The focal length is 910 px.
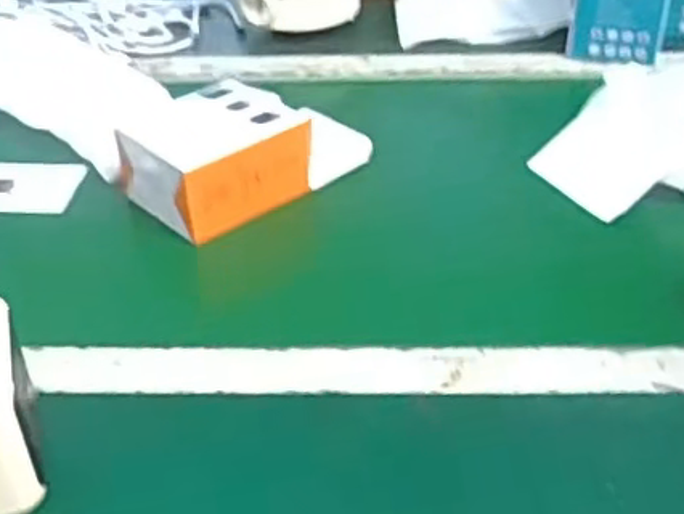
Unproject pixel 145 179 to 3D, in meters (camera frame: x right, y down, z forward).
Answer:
(-0.148, -0.058, 0.690)

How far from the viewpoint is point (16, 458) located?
441 mm

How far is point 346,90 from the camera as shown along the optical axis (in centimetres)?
89.1

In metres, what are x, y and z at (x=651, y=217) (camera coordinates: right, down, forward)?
(0.233, -0.030, 0.682)

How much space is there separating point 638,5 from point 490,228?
30.0 centimetres

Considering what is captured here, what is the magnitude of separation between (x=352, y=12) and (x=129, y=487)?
620 millimetres

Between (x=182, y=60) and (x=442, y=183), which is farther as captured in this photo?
(x=182, y=60)

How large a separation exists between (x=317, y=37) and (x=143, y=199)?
0.34 m

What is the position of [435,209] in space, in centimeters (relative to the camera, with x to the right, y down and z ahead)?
(7.9, -4.0, 76.7)

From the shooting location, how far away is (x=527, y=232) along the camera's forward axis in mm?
723

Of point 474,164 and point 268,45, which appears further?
point 268,45

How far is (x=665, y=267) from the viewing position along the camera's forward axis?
0.68 m

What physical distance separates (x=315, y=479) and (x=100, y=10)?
700mm

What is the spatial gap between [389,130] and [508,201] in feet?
0.50

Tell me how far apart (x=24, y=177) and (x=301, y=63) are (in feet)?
0.99

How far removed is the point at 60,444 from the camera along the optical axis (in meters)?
0.50

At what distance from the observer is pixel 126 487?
1.568 feet

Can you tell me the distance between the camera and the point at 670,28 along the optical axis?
0.94 metres

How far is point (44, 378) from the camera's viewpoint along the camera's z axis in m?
0.54

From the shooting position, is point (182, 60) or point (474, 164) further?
point (182, 60)

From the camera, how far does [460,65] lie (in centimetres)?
91.1
